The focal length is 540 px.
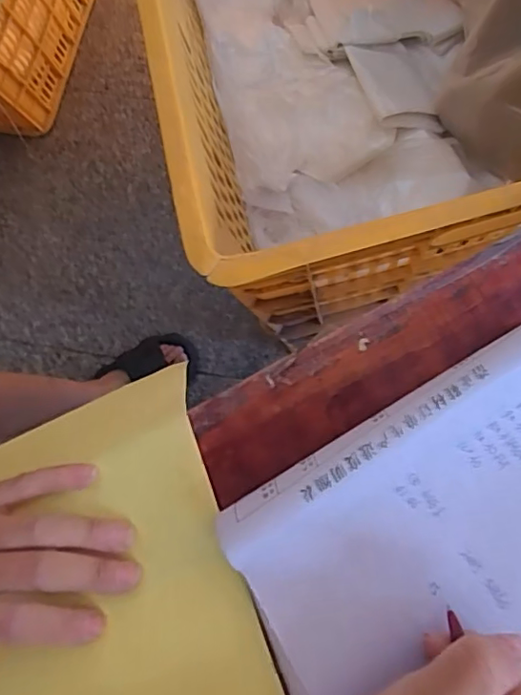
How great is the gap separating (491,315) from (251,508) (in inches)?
6.85

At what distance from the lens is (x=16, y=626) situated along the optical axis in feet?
1.04

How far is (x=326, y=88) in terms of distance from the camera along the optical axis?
680mm

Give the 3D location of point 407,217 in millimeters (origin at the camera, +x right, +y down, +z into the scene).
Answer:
(100, -89, 343)

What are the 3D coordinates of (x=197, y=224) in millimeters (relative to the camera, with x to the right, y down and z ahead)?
(-42, -87, 366)

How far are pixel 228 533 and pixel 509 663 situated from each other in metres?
0.14

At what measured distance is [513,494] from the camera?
11.62 inches

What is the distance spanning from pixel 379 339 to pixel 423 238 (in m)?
0.10

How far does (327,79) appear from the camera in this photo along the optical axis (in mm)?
685

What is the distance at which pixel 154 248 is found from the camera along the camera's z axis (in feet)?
3.96

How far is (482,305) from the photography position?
31.9cm

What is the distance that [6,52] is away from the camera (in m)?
1.07

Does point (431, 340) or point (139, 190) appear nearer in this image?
point (431, 340)

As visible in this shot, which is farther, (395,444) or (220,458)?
(220,458)

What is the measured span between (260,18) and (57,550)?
725mm

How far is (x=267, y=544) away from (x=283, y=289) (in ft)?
0.74

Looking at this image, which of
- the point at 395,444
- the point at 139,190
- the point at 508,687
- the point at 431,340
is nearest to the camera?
the point at 508,687

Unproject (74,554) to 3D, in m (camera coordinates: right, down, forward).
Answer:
(-0.093, 0.100, 0.329)

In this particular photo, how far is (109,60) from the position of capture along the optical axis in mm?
1263

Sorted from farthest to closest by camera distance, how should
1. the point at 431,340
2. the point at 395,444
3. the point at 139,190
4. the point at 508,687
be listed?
the point at 139,190
the point at 431,340
the point at 395,444
the point at 508,687

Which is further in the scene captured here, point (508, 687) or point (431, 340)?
point (431, 340)

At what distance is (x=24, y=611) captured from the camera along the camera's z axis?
319 millimetres

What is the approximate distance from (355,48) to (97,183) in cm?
75.2
